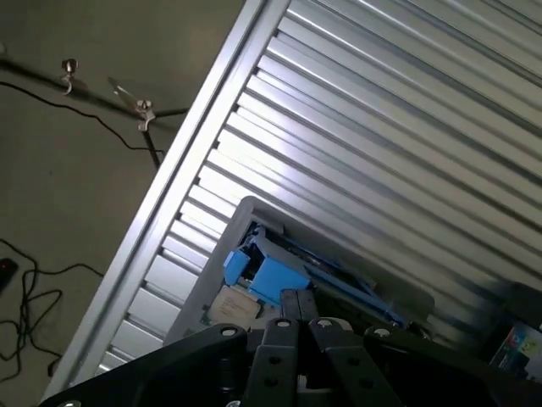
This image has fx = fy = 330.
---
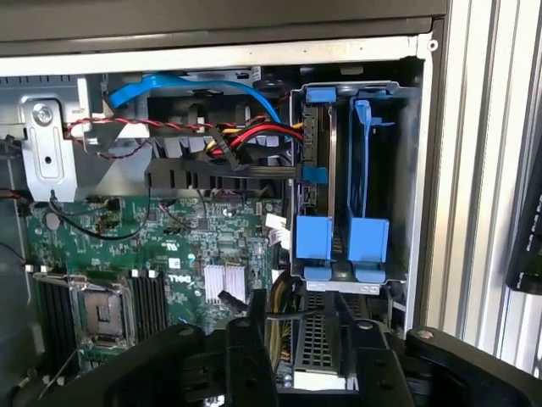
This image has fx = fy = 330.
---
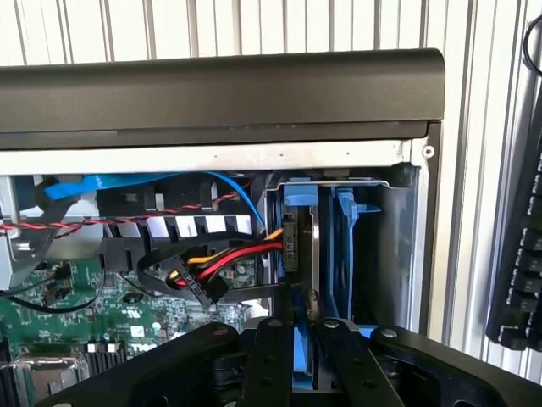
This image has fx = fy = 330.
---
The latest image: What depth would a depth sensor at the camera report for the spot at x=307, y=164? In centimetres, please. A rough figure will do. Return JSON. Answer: {"answer_cm": 14}
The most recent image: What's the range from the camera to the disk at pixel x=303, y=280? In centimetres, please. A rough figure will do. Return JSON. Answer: {"answer_cm": 17}
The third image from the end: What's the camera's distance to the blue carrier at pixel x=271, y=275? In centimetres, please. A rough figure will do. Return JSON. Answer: {"answer_cm": 17}
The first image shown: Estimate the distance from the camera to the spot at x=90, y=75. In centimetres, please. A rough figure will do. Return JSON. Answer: {"answer_cm": 120}
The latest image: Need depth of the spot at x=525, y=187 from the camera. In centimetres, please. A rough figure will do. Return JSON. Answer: {"answer_cm": 29}
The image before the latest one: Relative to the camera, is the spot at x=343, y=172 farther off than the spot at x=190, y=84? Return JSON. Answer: {"answer": true}
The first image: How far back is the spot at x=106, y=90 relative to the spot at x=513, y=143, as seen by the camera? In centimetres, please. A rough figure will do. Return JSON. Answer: {"answer_cm": 89}
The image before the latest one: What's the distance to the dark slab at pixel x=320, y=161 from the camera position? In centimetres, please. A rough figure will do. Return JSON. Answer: {"answer_cm": 20}
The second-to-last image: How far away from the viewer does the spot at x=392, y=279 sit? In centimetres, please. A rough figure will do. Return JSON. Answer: {"answer_cm": 20}
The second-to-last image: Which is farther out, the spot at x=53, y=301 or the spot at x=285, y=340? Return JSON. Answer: {"answer": "spot at x=53, y=301"}
